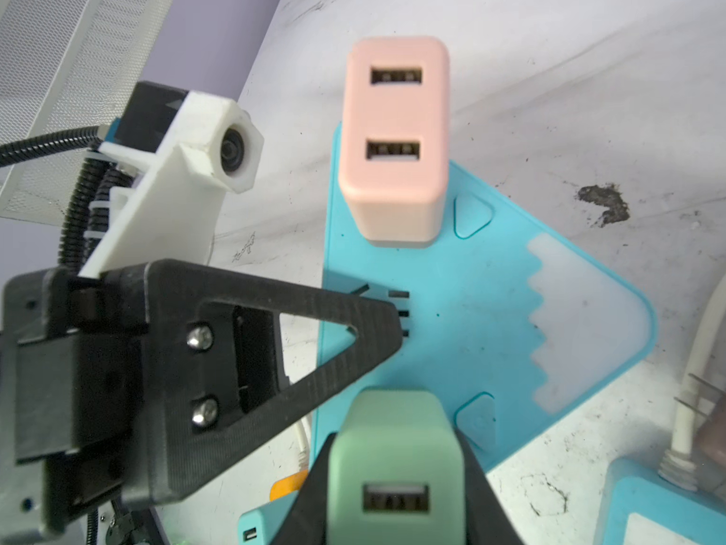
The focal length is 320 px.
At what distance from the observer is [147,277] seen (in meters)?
0.104

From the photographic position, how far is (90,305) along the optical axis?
0.105 meters

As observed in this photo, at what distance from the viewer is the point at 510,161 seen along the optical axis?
23.2 cm

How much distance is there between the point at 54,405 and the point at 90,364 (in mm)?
10

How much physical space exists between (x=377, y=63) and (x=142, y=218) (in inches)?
4.16

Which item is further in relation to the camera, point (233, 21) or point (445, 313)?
point (233, 21)

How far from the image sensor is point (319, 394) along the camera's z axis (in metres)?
0.106

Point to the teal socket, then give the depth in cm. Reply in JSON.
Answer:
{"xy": [474, 324], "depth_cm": 10.4}

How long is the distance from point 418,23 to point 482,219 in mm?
312

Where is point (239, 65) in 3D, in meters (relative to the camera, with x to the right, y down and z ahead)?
(-0.202, -0.320, 0.542)

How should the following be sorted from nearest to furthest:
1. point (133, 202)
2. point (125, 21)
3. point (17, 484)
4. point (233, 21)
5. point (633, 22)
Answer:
1. point (17, 484)
2. point (133, 202)
3. point (633, 22)
4. point (125, 21)
5. point (233, 21)

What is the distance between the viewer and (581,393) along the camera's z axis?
0.317 ft

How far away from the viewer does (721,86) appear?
0.165 m

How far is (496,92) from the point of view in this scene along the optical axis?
251 mm

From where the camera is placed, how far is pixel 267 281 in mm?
110

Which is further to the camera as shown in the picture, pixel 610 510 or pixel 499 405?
pixel 610 510

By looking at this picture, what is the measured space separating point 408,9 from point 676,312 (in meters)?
0.359

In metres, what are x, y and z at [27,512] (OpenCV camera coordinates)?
(-0.078, 0.053, 0.084)

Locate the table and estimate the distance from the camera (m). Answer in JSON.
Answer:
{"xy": [632, 114], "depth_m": 0.190}
